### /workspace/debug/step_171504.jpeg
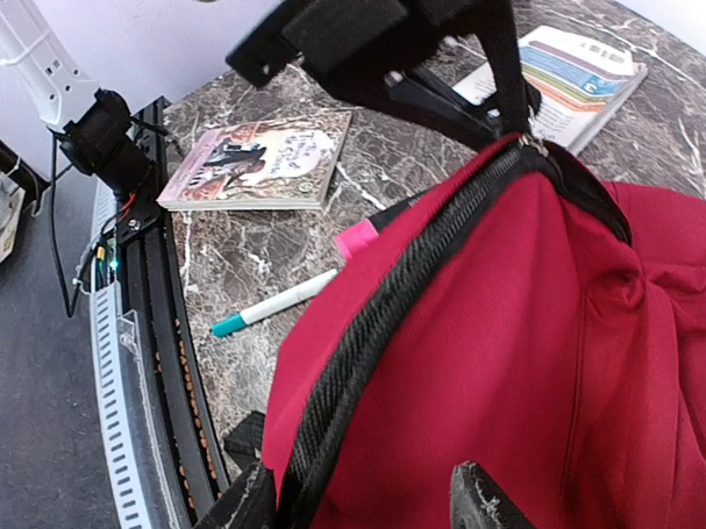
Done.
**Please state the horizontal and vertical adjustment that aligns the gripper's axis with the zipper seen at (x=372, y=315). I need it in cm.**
The end effector points straight at the zipper seen at (x=372, y=315) after shifting 0.2 cm to the right and 3.9 cm up.

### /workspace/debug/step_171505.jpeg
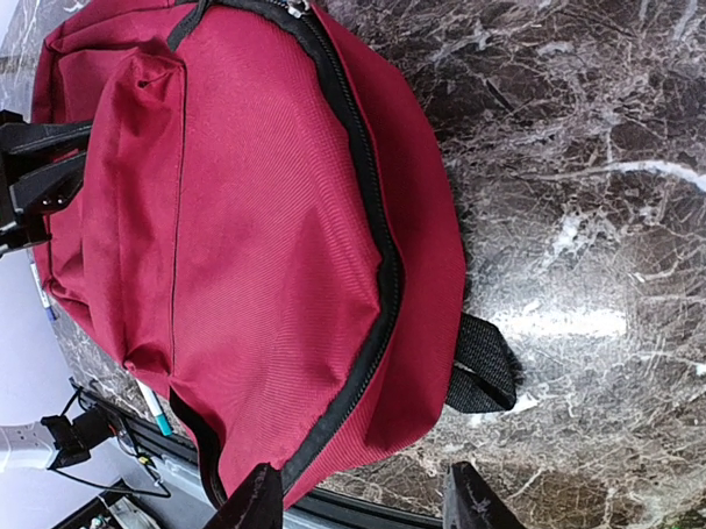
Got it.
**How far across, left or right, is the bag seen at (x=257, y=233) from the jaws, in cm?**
Seen from the wrist camera, the bag seen at (x=257, y=233) is offset from the fingertips by 4.7 cm to the left.

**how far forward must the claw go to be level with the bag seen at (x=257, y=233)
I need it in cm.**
The approach depth from the fingertips to the bag seen at (x=257, y=233) is about 10.4 cm.

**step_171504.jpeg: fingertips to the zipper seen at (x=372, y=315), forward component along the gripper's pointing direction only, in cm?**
The axial distance from the jaws to the zipper seen at (x=372, y=315) is 2.0 cm.

